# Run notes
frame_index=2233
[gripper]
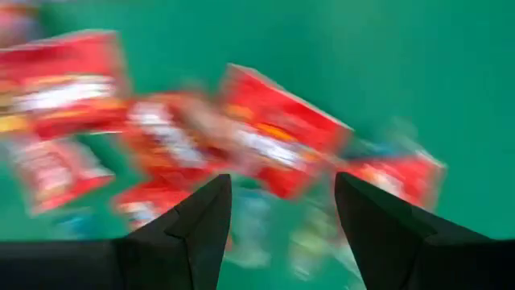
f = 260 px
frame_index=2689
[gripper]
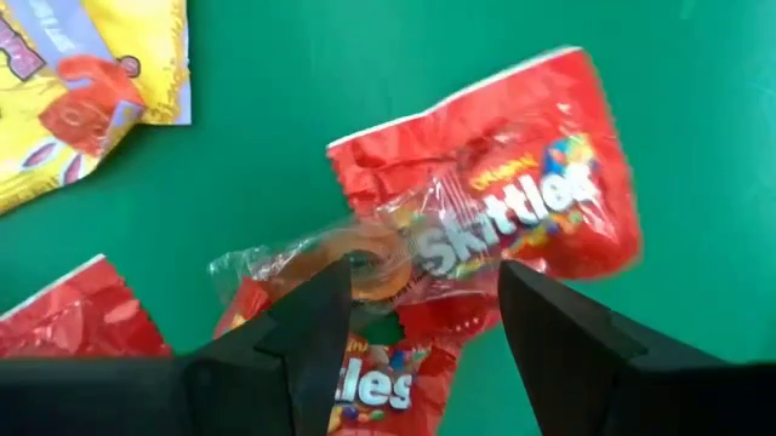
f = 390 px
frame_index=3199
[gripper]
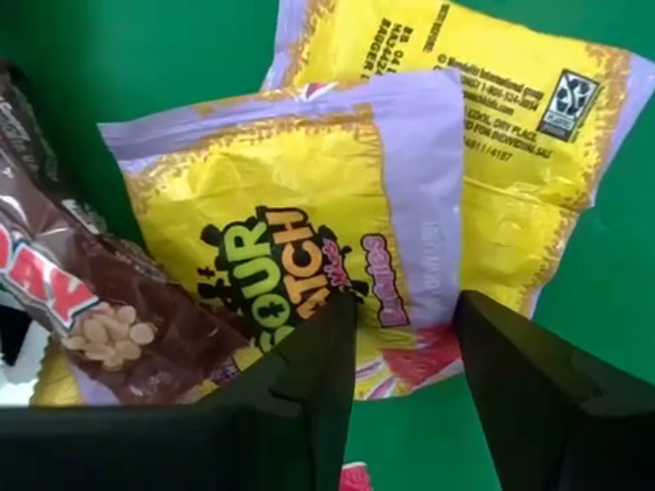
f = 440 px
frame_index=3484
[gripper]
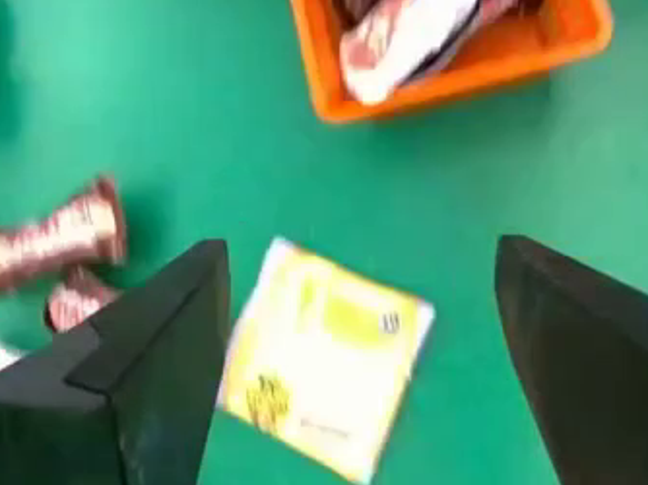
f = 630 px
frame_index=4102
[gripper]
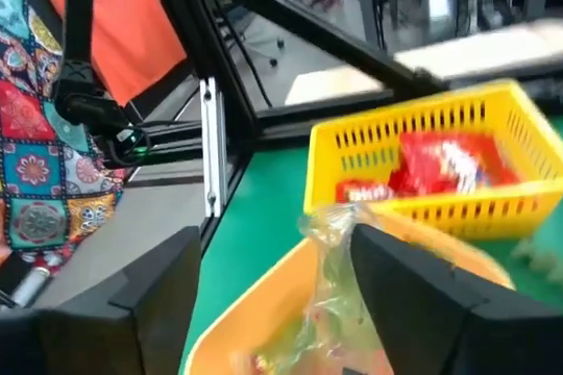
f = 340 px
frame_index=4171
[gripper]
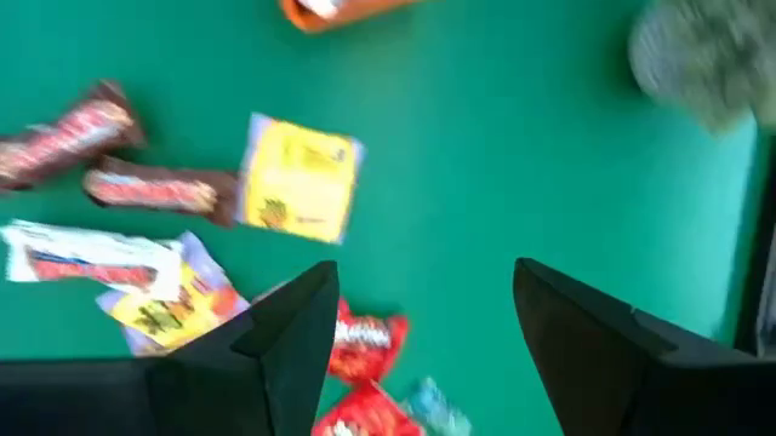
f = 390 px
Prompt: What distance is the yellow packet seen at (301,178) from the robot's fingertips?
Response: 19.7cm.

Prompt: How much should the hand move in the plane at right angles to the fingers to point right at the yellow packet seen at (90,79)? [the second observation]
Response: Left: 8.3cm, up: 5.4cm.

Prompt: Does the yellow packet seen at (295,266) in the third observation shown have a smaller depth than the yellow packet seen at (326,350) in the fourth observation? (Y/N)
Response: Y.

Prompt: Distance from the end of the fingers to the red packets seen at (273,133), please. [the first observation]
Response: 7.6cm.

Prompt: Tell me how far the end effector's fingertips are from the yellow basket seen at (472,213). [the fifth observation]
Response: 16.2cm.

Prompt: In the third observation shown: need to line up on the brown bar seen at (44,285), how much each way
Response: Left: 7.3cm, up: 1.7cm.

